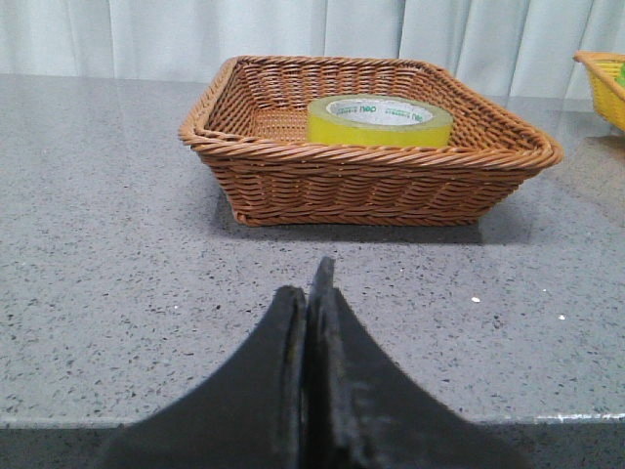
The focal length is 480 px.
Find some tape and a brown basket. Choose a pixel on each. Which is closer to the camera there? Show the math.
Tape: at (333, 116), depth: about 34.5 cm
Brown basket: at (278, 178), depth: about 28.9 cm
Comparison: 28.9 < 34.5
Answer: brown basket
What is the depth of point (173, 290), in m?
0.256
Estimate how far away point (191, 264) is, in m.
0.279
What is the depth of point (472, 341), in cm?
23.1
